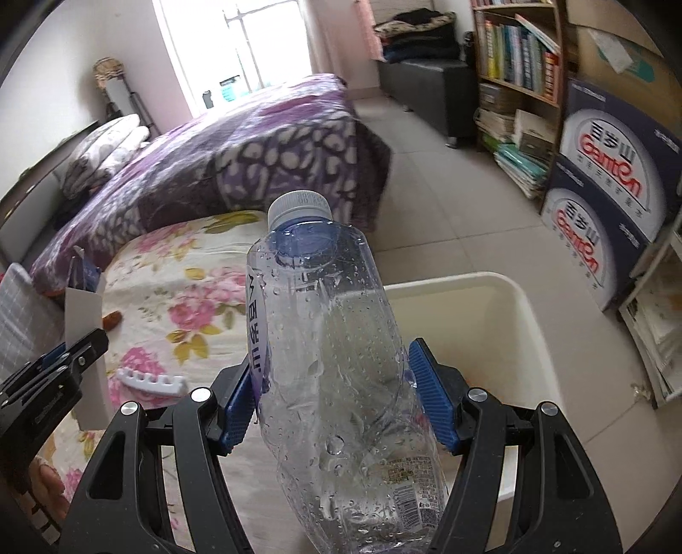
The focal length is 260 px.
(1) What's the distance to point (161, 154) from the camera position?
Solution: 78.9 centimeters
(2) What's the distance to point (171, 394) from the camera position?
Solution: 22.7 centimeters
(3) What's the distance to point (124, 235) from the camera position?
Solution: 52.3 centimeters
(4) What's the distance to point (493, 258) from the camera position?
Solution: 58.6 centimeters
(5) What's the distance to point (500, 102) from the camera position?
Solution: 66.0 centimeters
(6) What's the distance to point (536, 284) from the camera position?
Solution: 50.8 centimeters
